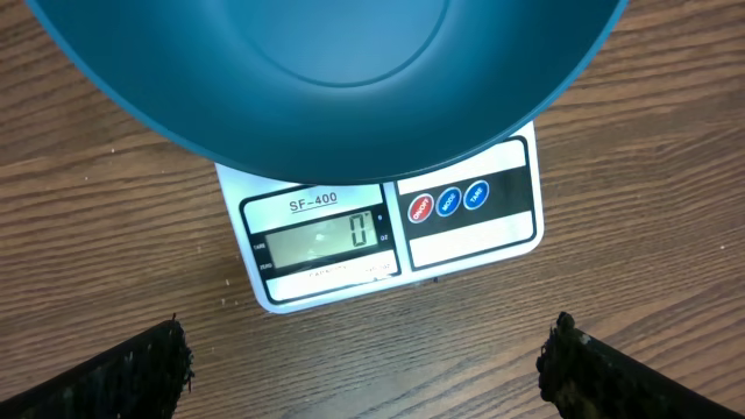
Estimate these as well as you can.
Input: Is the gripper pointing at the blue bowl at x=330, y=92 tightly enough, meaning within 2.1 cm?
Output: no
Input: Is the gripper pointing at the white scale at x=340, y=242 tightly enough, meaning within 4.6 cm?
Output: yes
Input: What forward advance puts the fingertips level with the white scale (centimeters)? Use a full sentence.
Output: The approach depth from the fingertips to the white scale is about 9.0 cm.
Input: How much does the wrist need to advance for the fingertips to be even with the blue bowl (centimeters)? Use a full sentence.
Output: In the gripper's forward direction, the gap from the tips to the blue bowl measures 10.7 cm.
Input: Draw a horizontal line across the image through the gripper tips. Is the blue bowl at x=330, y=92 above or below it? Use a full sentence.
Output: In the image, the blue bowl at x=330, y=92 is above the gripper tips.
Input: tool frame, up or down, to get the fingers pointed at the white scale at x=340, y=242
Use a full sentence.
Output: In the end effector's frame, pointing straight at the white scale at x=340, y=242 requires the gripper to move down.
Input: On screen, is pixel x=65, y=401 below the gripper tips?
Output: Yes.
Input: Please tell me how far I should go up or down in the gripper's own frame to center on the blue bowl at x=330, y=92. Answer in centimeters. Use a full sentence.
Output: In gripper coordinates, the vertical correction needed to align with the blue bowl at x=330, y=92 is 4.5 cm up.
